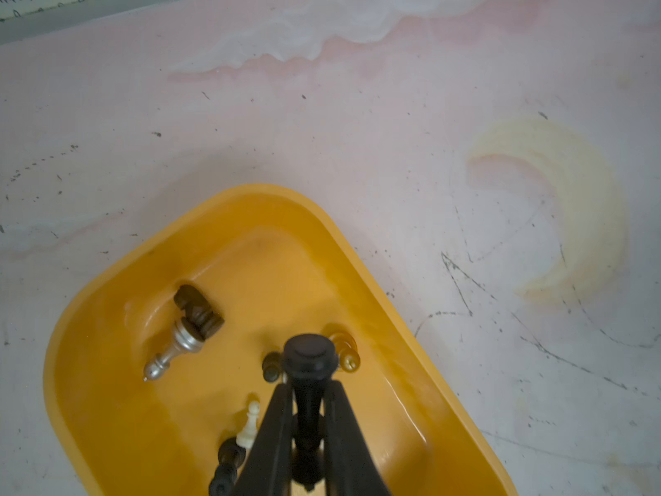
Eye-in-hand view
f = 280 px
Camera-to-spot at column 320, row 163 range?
223 mm
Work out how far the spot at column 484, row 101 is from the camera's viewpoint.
253 mm
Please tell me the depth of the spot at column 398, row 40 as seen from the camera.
247 mm
